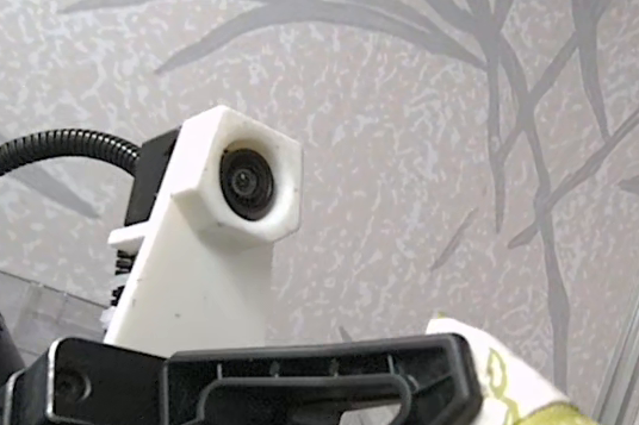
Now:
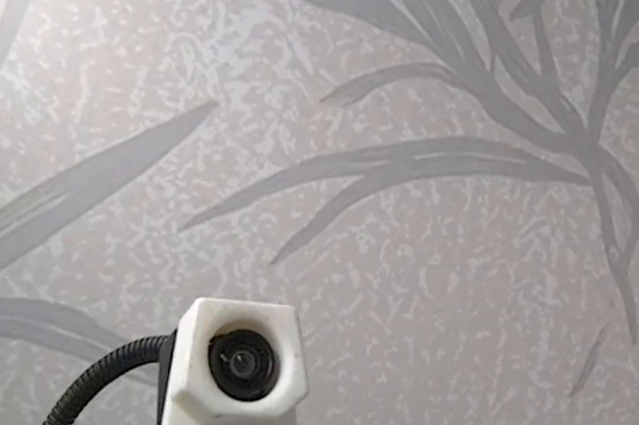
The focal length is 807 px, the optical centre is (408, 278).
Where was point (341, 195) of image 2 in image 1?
[240, 18]
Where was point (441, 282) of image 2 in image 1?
[327, 132]
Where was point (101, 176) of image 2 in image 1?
out of view
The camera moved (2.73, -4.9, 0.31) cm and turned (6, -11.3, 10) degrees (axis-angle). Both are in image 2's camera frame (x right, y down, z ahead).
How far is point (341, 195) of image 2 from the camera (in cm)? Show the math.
Match in image 1: (240, 18)
Lens distortion: small, but non-square pixels can throw off triangulation
Depth ~ 71.4 cm
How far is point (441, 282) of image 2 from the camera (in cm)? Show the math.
Match in image 1: (327, 132)
Lens distortion: small, but non-square pixels can throw off triangulation
Depth ~ 73.8 cm
